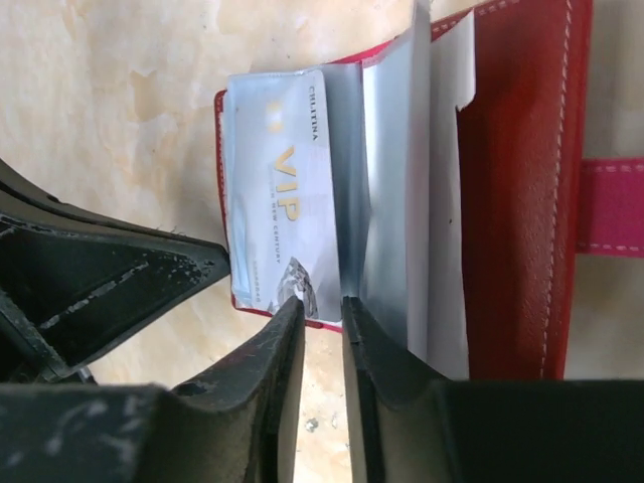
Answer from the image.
**Question:** In which direction and by how much should the end effector translate sideways to align with the card holder at [550, 205], in centimetres?
**Answer:** 5.7 centimetres to the right

